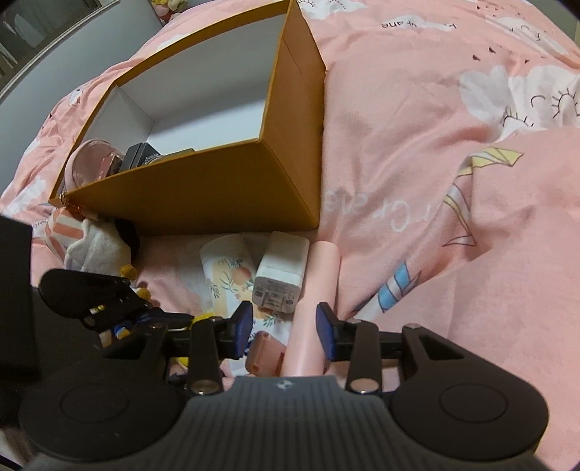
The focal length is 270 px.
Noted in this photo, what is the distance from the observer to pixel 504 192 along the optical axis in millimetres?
118

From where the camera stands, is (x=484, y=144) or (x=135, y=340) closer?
(x=135, y=340)

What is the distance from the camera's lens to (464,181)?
14.8cm

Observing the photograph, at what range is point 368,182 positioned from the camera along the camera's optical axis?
0.206 m

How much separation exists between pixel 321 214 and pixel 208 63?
0.248 meters

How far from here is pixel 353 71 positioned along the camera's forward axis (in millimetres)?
244

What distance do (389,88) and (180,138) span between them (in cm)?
27.0

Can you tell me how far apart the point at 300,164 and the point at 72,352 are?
19.6 cm

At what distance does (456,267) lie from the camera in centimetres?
15.3

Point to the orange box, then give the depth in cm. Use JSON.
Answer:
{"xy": [225, 188], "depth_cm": 17.2}

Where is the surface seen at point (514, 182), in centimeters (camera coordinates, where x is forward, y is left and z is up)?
(11.5, -13.0, 3.8)

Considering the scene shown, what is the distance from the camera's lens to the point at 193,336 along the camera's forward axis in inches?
3.18

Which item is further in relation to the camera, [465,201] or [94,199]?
[94,199]

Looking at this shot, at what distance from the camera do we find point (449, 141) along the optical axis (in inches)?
7.50

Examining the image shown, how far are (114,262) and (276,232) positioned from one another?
17.3 cm

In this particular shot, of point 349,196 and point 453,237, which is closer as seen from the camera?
point 453,237

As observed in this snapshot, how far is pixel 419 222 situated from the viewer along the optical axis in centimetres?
17.8

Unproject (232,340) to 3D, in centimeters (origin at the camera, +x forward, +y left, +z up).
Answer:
(9.1, 2.1, -3.4)
